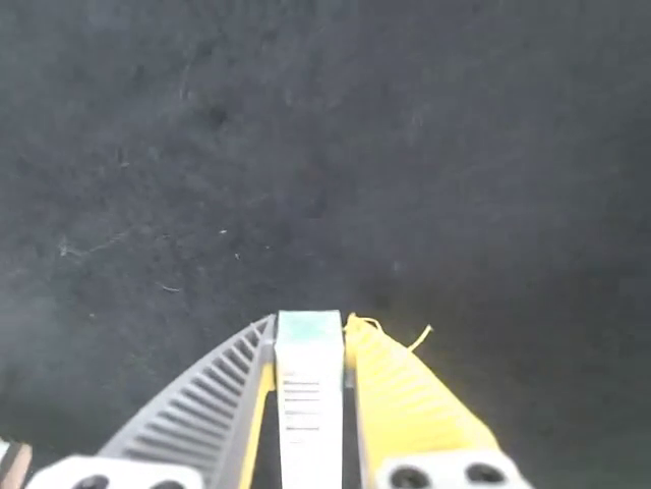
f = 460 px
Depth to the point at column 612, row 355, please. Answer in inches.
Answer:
7.0
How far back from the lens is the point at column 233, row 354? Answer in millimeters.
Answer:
114
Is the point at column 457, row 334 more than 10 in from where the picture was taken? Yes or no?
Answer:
no
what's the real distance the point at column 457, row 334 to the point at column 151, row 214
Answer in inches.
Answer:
4.7
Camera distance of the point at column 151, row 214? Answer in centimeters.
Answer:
15.7
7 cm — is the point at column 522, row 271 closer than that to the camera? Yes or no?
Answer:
no
